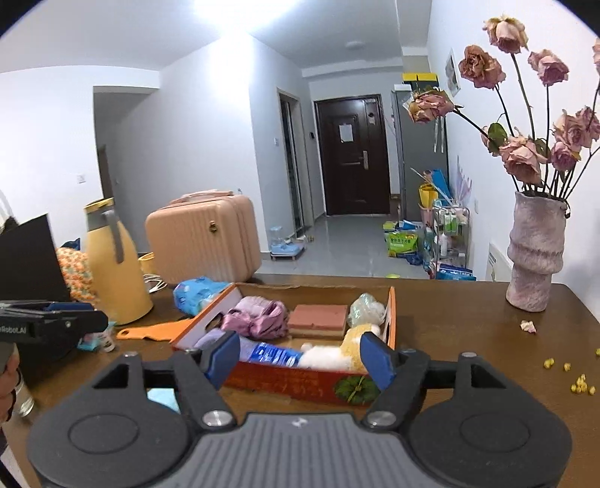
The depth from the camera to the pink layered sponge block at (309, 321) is 491 millimeters.
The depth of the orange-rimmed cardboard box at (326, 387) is 327 millimeters.
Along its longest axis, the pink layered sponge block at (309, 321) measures 101 millimeters.
